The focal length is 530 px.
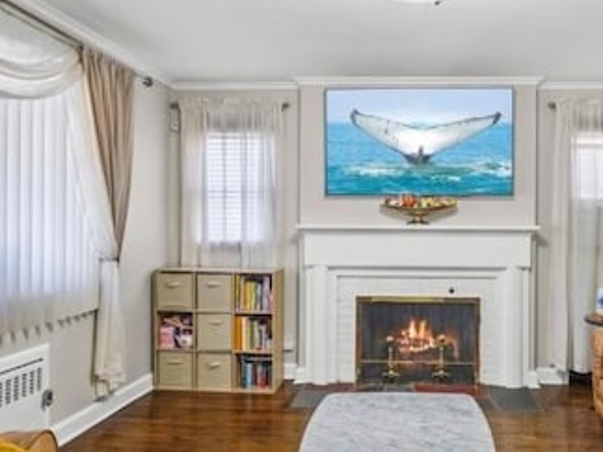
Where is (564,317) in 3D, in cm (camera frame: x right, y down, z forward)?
(207, 71, 384)

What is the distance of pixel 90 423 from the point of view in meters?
3.55

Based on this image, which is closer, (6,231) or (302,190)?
(6,231)

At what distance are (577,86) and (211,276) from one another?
320cm

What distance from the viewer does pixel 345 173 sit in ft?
13.9

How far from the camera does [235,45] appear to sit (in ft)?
11.9

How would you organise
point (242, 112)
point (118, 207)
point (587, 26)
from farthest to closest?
point (242, 112) > point (118, 207) > point (587, 26)

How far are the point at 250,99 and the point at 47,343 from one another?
2323 millimetres

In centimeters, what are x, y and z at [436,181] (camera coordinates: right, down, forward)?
(108, -35, 409)

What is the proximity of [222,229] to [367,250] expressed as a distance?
1192 mm

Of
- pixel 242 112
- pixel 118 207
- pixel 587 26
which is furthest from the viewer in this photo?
pixel 242 112

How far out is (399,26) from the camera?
310cm

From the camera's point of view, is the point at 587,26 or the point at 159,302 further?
the point at 159,302

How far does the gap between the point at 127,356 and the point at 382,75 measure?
9.04 ft

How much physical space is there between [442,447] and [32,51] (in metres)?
2.75

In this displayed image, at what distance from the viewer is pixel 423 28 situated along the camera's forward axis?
310 cm

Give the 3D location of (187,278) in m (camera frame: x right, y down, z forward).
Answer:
(-0.82, 0.40, 4.23)

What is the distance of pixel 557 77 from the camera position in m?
3.85

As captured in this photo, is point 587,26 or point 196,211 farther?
point 196,211

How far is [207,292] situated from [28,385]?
4.62 ft

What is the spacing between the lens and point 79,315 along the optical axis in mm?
3491

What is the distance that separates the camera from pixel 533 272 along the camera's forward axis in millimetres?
3943

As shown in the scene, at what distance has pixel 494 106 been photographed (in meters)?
3.98
